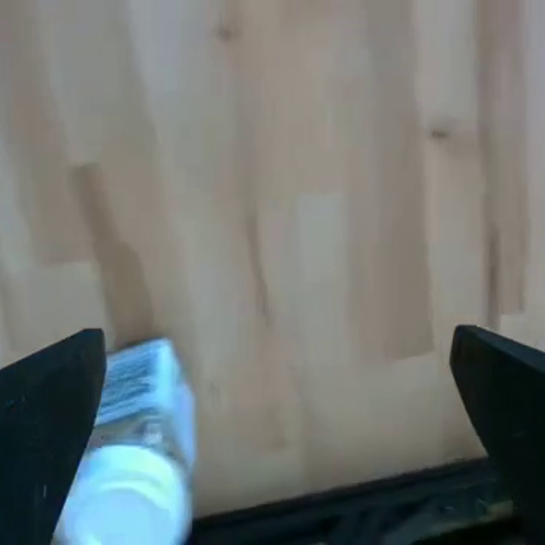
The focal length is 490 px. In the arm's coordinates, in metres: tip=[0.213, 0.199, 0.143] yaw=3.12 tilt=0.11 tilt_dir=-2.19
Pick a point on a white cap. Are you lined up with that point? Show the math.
White cap: at (127, 501)
Where the gripper would land: (247, 228)
Offset right in the picture ≈ -0.047 m
Offset up in the picture ≈ -0.074 m
Picture right, in the arm's axes = (cos(yaw), sin(yaw)) = (cos(3.12), sin(3.12)) = (-1.000, 0.022)
Picture up, in the arm's axes = (-sin(yaw), cos(yaw)) = (-0.022, -1.000)
Move = offset right × picture right + offset up × picture up = -0.047 × (-1.000, 0.022) + (-0.074) × (-0.022, -1.000) = (0.049, 0.073) m
Target = tip + move = (0.213, 0.199) + (0.049, 0.073) = (0.262, 0.272) m
Length of the move = √(0.049² + 0.073²) = 0.088 m
Lined up (within 0.02 m)? 0.088 ≥ 0.02, so no
